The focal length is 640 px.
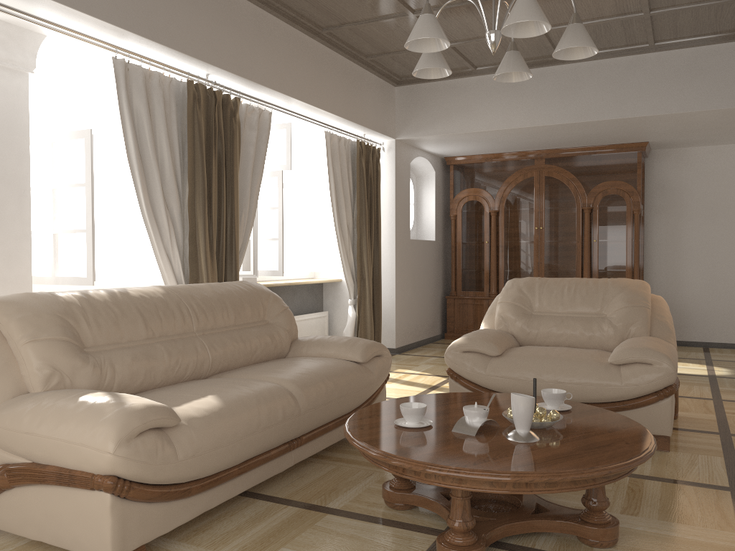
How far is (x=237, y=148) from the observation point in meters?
4.53

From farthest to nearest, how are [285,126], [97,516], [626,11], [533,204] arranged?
[533,204], [285,126], [626,11], [97,516]

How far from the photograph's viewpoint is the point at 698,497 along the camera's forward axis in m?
2.75

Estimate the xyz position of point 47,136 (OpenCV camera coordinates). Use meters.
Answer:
(-1.94, -0.84, 3.86)

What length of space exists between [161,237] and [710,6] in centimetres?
425

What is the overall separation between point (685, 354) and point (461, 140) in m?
3.32

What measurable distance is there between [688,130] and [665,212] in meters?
1.35

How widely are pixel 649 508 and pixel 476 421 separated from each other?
913mm

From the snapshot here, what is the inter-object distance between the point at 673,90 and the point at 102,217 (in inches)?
192

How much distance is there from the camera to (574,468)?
1.95 m

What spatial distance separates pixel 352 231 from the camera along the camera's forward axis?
20.7 feet

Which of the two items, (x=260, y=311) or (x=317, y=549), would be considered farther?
(x=260, y=311)

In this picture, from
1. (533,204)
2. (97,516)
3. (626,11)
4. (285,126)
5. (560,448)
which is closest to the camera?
(97,516)

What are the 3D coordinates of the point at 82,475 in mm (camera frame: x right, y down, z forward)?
(-907, 636, 2024)

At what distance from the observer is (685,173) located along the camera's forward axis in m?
7.35

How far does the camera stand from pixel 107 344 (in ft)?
8.87

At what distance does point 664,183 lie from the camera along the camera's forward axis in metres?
7.45

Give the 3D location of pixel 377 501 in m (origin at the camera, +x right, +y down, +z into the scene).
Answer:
(0.04, 0.96, 2.72)

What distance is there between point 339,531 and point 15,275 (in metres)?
2.36

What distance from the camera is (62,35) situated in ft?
11.8

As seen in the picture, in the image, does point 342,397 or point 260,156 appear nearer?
point 342,397

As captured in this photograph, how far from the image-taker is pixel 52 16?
332 centimetres

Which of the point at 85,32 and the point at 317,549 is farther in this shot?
the point at 85,32
